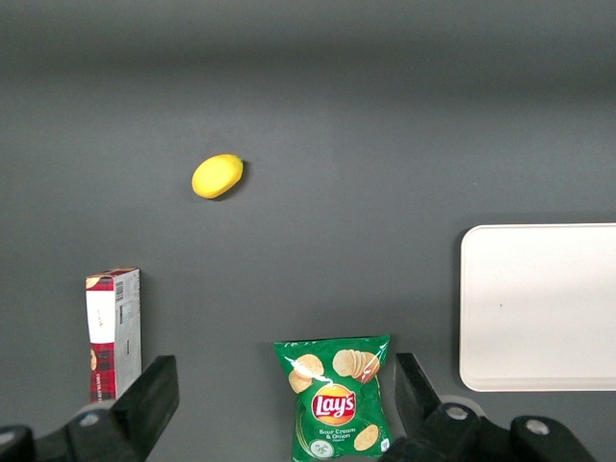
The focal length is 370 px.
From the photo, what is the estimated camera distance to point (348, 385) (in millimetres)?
522

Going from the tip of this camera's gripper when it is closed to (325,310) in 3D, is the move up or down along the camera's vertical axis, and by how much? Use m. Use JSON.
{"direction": "down", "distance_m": 0.065}

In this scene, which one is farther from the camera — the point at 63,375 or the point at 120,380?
the point at 63,375

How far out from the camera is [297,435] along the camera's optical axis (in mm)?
550

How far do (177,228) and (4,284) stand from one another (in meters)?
0.298

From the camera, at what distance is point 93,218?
587mm

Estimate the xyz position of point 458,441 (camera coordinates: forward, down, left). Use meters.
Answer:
(0.091, 0.051, -0.036)

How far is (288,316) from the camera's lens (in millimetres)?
592

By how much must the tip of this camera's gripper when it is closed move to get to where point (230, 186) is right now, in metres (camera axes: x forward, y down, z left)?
(0.394, -0.127, 0.108)

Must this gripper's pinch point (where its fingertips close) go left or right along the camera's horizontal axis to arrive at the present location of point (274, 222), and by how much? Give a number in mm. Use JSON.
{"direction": "left", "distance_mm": 44}

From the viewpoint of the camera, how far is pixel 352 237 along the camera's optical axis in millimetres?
580

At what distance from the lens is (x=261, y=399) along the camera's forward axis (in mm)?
603

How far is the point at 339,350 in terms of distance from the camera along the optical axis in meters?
0.534

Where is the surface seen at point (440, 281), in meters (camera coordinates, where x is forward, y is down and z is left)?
(0.582, 0.071, -0.202)

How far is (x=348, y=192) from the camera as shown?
0.575 m

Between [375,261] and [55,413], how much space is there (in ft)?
1.905

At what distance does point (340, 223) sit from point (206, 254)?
21.5 cm

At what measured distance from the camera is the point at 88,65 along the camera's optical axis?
569mm

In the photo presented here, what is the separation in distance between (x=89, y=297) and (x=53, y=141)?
0.260m

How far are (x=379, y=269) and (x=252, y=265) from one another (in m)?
0.199

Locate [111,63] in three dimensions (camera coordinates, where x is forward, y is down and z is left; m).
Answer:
(0.568, -0.265, 0.306)

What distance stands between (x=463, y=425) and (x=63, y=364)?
2.278 feet

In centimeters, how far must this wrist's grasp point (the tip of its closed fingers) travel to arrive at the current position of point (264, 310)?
43.8
